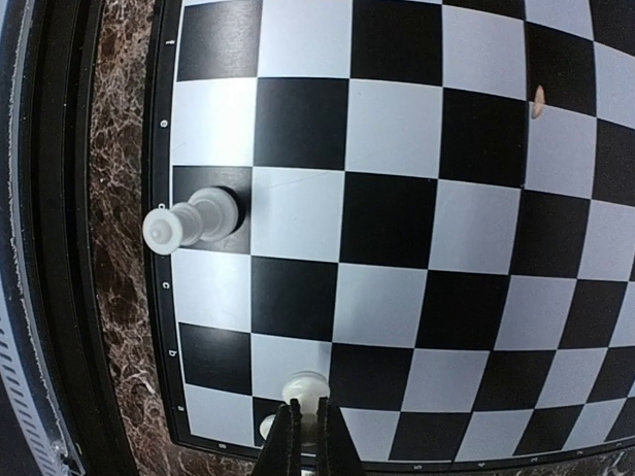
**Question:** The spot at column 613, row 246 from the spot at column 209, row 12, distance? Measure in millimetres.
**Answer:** 182

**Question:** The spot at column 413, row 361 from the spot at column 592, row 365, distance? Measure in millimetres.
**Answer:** 89

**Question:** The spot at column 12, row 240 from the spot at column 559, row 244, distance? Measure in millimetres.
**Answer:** 268

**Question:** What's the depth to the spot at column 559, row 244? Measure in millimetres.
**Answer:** 112

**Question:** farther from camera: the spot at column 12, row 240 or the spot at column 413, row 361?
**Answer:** spot at column 12, row 240

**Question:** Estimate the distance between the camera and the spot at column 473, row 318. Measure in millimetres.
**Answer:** 121

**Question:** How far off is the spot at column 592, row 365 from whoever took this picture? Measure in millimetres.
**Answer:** 120

